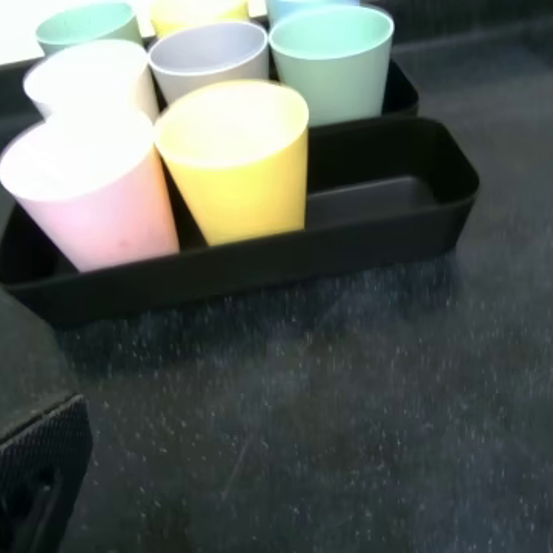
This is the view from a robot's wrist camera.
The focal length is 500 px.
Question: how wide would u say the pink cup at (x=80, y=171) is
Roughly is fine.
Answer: about 7 cm

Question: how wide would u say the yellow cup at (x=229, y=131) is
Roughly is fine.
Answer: about 6 cm

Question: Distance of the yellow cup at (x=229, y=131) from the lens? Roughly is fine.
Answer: about 27 cm

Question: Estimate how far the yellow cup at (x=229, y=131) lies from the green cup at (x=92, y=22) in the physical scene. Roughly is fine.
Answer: about 21 cm

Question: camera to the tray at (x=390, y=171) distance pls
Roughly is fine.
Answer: about 32 cm

